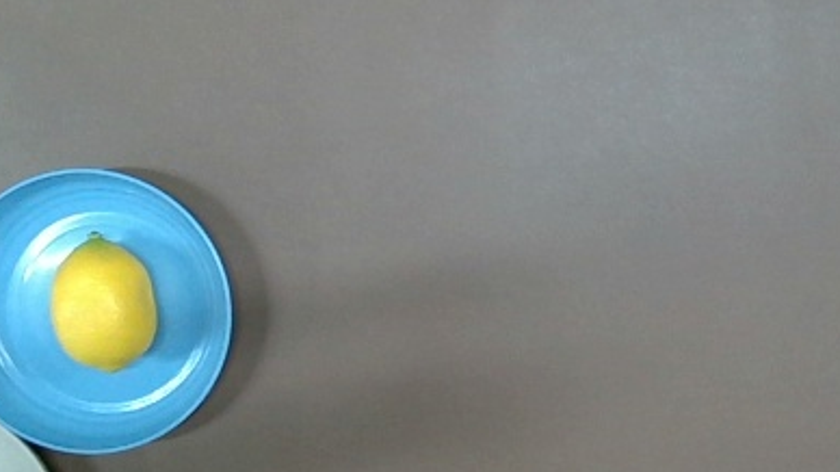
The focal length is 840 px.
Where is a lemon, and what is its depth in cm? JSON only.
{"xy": [105, 306], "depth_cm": 53.1}
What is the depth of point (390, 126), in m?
0.590
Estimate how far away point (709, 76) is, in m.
0.592
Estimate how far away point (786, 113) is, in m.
0.595
